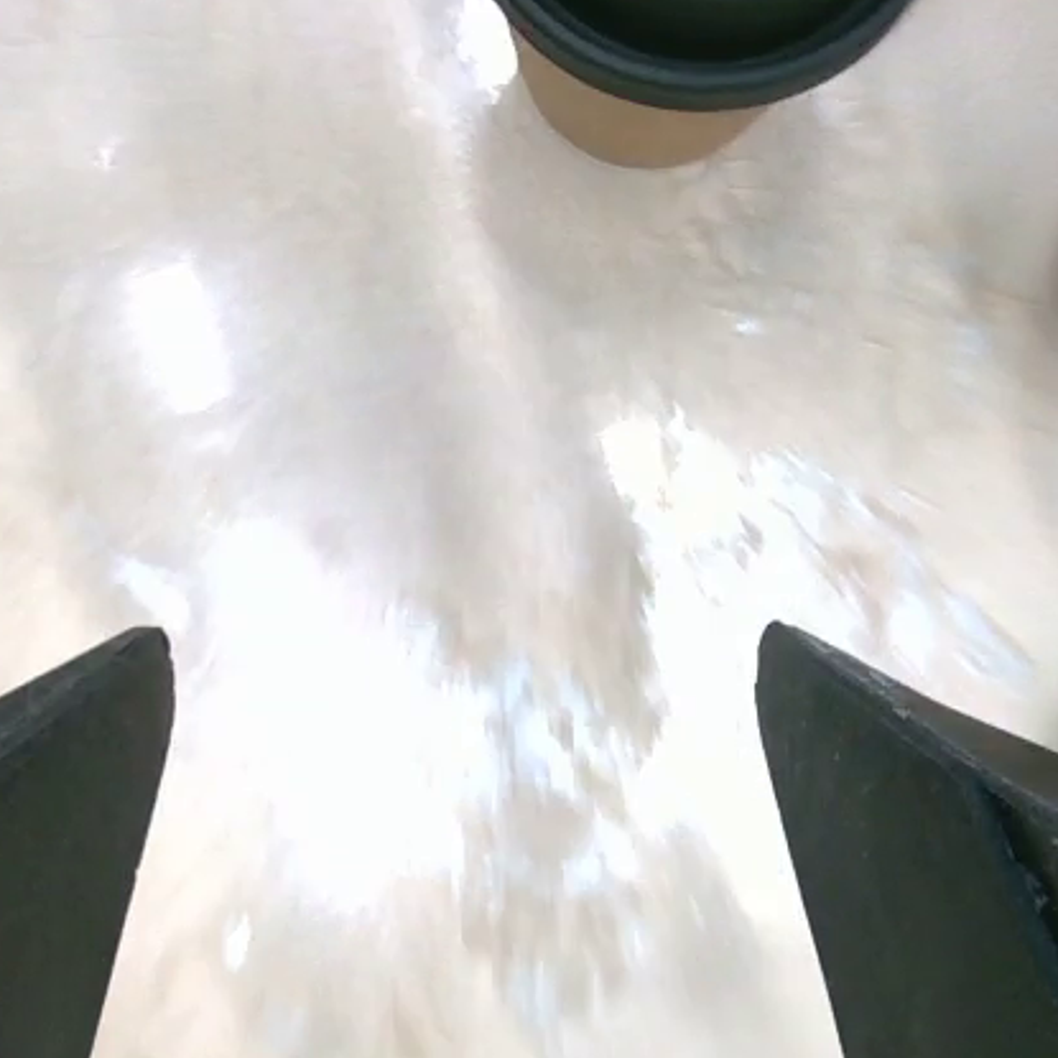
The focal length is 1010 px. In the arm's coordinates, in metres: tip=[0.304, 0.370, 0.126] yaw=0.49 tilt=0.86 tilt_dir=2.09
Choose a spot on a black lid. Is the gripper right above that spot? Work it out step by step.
Black lid: pixel (681, 3)
Spot straight below the gripper: (487, 587)
Offset right in the image ≈ 0.035 m
Offset up in the image ≈ 0.102 m
Image right, in the arm's axes = (cos(yaw), sin(yaw)) = (cos(0.49), sin(0.49)) = (0.882, 0.471)
Image up, in the arm's axes = (-sin(yaw), cos(yaw)) = (-0.471, 0.882)
Move = offset right × image right + offset up × image up = 0.035 × (0.882, 0.471) + 0.102 × (-0.471, 0.882) = (-0.017, 0.106) m
Target = tip + move = (0.304, 0.370) + (-0.017, 0.106) = (0.287, 0.476) m
Distance to move = √((-0.017)² + 0.106²) = 0.107 m
Lined up (within 0.02 m)? 0.107 ≥ 0.02, so no
